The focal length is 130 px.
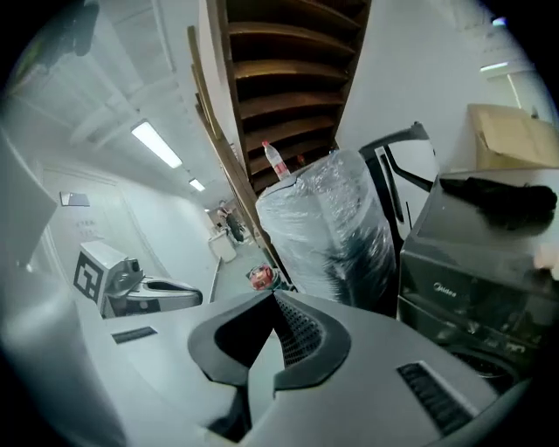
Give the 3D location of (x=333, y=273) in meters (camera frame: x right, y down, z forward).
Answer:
(0.244, 0.225, 0.547)

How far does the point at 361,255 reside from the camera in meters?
0.53

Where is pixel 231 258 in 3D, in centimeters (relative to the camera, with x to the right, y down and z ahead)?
(-127.2, 95.6, 341.4)

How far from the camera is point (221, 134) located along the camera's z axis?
1.10 meters

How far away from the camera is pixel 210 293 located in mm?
2017

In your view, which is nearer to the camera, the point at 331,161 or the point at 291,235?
the point at 331,161

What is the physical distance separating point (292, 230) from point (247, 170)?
33.22 inches

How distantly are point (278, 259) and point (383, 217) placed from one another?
1078mm

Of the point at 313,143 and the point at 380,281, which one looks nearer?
the point at 380,281

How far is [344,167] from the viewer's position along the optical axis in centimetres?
48.7

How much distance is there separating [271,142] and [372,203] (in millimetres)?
949

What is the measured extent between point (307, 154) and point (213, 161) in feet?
8.18

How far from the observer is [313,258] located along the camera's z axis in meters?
0.59

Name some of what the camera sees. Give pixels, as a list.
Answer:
- machine (472,288)

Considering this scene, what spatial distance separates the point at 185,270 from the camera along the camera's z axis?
5.804 ft

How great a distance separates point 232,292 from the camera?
1.93m

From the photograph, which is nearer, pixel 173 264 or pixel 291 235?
pixel 291 235

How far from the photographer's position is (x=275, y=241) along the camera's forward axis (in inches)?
33.33
